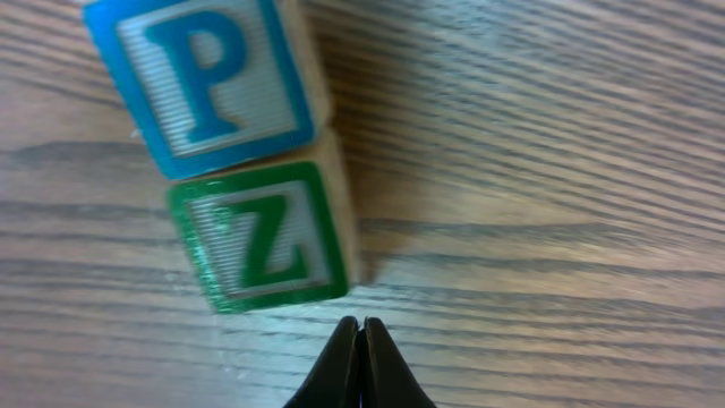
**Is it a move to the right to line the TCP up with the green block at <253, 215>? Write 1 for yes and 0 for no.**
0

